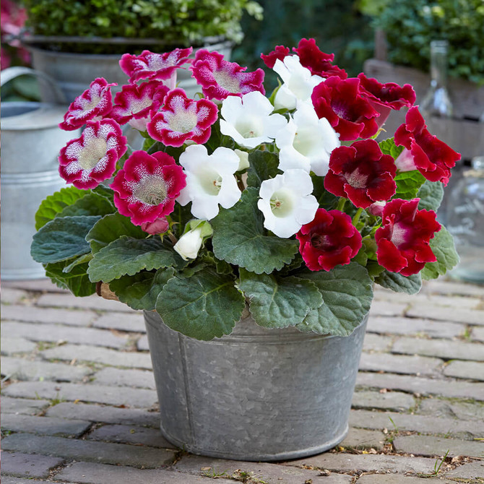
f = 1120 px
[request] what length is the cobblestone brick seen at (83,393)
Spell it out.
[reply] twenty-one centimetres
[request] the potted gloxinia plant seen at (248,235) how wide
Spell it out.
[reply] forty-five centimetres
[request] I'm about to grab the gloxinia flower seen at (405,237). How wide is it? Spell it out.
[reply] eight centimetres
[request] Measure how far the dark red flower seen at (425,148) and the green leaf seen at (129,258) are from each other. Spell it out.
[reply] thirty-five centimetres
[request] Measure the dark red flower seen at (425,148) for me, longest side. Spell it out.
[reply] eight centimetres
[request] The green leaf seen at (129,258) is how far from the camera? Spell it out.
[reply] one hundred twenty centimetres
